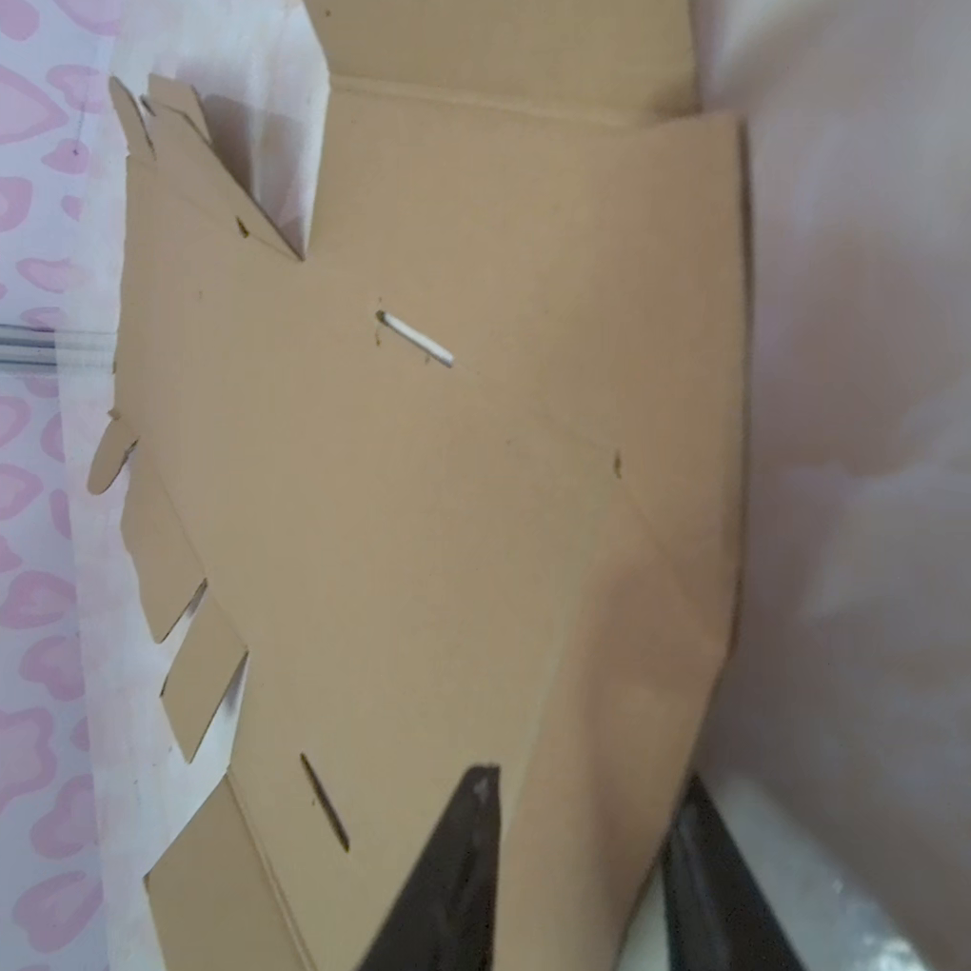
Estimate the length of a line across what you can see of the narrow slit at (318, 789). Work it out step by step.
Physical size: about 3.5 cm
Edge pixels: (300, 754), (349, 849)
Size in the image = sqrt((349 - 300)^2 + (849 - 754)^2) = 107 px
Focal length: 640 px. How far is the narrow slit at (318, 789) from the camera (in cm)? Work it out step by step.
Distance from the camera = focal length * physical size / size in the image = 640 * 3.5 / 107 = 20.9 cm
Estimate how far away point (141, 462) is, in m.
0.371
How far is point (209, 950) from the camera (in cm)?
24.1
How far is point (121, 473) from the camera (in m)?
0.418
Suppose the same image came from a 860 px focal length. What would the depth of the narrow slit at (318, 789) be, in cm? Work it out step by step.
Distance from the camera = focal length * physical size / size in the image = 860 * 3.5 / 107 = 28.1 cm
